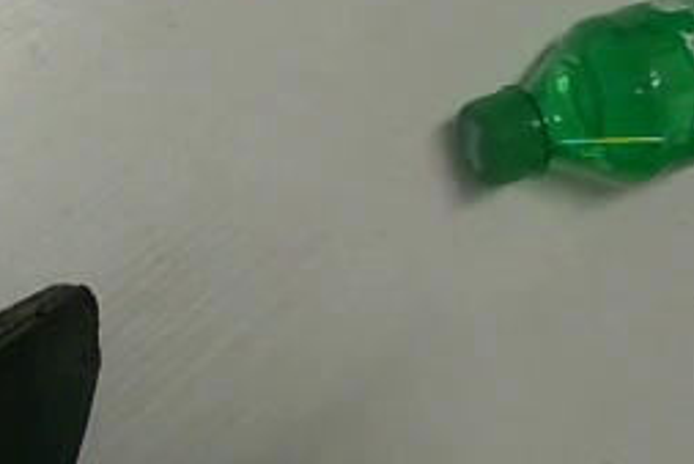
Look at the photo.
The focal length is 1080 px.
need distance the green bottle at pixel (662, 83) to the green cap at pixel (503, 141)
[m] About 0.06 m apart.
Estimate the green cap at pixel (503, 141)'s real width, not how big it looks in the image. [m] My estimate is 0.03 m.
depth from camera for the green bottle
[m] I'd estimate 0.36 m.
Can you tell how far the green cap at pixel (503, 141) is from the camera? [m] 0.35 m or so.
